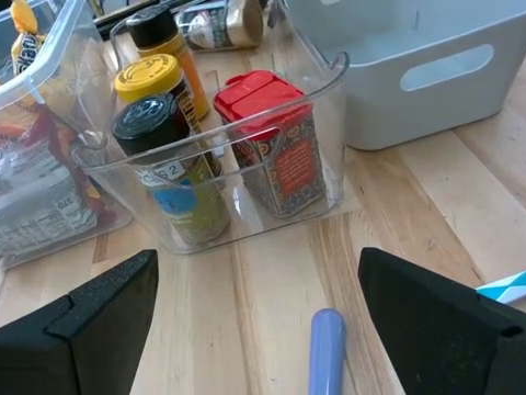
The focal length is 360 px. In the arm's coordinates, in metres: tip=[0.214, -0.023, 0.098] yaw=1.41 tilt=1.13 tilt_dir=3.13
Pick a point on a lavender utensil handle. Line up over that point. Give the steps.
Lavender utensil handle: at (328, 340)
Spot straight below the gripper: (308, 374)
Offset right in the picture ≈ 0.013 m
Offset up in the picture ≈ 0.015 m
Picture right, in the arm's axes = (cos(yaw), sin(yaw)) = (cos(1.41), sin(1.41)) = (0.160, 0.987)
Picture up, in the arm's axes = (-sin(yaw), cos(yaw)) = (-0.987, 0.160)
Move = offset right · picture right + offset up · picture up = 0.013 · (0.160, 0.987) + 0.015 · (-0.987, 0.160) = (-0.013, 0.015) m
Target = tip + move = (0.214, -0.023) + (-0.013, 0.015) = (0.201, -0.008) m
Length of the move = √((-0.013)² + 0.015²) = 0.01985 m
Lined up before the move (within 0.02 m)? 0.01985 < 0.02, so yes
